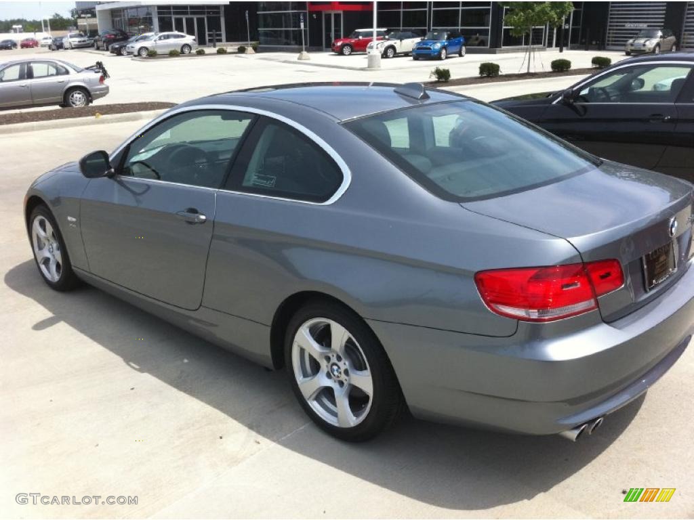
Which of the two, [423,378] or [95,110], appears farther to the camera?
[95,110]

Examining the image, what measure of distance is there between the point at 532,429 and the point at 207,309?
1890 mm

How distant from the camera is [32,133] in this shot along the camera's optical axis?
46.0 feet

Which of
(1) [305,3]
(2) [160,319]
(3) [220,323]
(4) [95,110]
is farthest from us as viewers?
(1) [305,3]

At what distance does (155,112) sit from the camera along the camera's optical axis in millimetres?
16094

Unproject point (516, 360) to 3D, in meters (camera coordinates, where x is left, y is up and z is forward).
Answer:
(-0.64, -0.38, 2.57)

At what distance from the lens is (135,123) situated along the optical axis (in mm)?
15188

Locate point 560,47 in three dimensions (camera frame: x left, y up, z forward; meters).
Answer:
(-14.63, 14.59, 46.69)

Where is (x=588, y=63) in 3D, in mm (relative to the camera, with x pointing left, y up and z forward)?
(-12203, 9943, 34344)

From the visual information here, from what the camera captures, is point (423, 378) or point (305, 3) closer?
point (423, 378)

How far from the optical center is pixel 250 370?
4098 millimetres

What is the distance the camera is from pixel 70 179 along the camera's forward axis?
484cm

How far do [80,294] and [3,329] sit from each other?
677 mm

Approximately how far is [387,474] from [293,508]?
1.51 feet

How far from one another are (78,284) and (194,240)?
206 cm

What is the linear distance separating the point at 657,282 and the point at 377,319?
1.25 meters

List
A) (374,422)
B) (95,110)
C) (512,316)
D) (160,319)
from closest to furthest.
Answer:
(512,316) < (374,422) < (160,319) < (95,110)

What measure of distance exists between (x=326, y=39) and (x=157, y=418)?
49.7 metres

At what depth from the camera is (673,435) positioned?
3268 millimetres

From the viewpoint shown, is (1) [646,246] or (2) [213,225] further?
(2) [213,225]

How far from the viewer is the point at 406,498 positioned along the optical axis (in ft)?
9.48

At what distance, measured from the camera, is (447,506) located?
2.82 meters

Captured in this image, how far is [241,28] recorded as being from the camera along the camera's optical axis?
195ft
